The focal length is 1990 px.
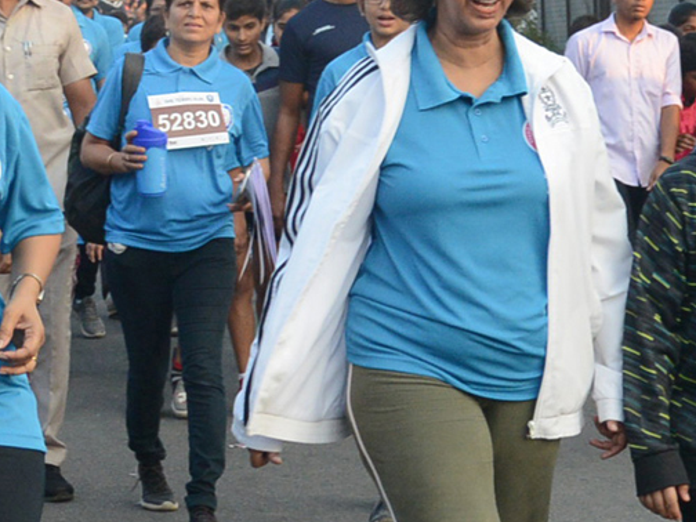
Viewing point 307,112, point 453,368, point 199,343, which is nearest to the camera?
point 453,368

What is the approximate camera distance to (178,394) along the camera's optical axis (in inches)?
404

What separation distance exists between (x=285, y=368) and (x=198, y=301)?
344 centimetres

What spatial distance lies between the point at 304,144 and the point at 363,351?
1.60 ft

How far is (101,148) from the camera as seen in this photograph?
25.9ft

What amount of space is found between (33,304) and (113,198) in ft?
12.8

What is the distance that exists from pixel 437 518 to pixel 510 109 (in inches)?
34.9

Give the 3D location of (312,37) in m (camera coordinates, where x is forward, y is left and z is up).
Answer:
(9.13, 0.16, 1.01)

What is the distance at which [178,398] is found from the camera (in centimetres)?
1023

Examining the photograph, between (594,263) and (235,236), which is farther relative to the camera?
(235,236)

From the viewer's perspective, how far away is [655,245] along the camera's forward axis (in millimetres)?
4234

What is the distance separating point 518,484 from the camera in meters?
4.25

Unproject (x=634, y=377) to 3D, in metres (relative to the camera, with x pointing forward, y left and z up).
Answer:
(4.15, -0.60, -0.24)

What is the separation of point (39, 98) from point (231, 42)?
2226 millimetres

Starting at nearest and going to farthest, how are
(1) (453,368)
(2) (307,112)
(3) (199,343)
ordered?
(1) (453,368) → (3) (199,343) → (2) (307,112)

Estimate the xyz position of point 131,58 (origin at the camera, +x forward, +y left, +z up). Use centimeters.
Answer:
(798, 85, 79)

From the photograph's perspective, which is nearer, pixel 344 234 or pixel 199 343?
pixel 344 234

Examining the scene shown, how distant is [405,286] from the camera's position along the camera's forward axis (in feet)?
13.7

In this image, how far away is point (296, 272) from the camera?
167 inches

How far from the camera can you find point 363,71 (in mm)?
4287

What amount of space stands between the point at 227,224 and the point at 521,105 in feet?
11.8

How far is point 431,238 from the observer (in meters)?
4.15
